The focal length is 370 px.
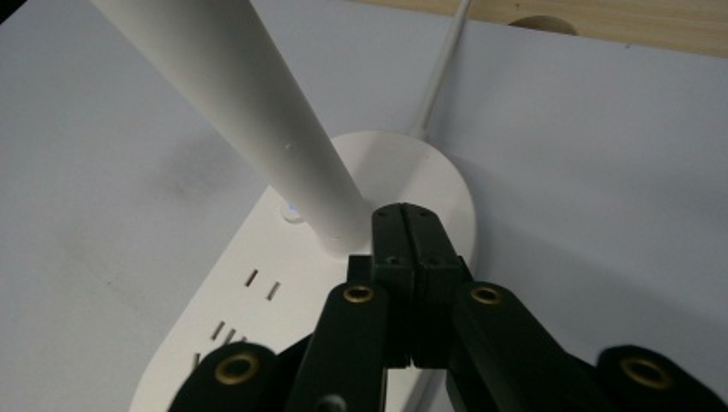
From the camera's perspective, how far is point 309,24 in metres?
0.269

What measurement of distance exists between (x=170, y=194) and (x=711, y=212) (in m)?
0.270

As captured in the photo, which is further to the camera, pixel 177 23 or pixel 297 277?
pixel 297 277

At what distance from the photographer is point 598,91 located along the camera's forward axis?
0.181 m

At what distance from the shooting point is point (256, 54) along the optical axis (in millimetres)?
72

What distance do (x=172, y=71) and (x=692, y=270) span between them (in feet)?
0.590

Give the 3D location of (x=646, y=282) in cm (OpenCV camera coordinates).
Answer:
(10.8, 2.9, 14.1)

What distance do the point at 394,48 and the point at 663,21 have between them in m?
0.143

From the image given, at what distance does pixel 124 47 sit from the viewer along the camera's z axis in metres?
0.330

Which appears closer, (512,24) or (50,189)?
(512,24)

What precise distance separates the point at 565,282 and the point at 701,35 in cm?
14.6

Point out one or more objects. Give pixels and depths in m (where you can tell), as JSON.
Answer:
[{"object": "small button", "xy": [294, 212]}, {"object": "slanted stem", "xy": [249, 110], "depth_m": 0.078}]

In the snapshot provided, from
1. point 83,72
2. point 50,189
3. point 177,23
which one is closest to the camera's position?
point 177,23

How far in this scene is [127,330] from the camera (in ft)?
0.643

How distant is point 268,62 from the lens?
0.076 metres

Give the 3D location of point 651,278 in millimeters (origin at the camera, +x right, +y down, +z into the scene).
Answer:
(110, 28, 141)

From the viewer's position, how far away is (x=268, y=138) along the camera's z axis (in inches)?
3.38

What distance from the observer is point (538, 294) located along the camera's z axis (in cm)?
15.0
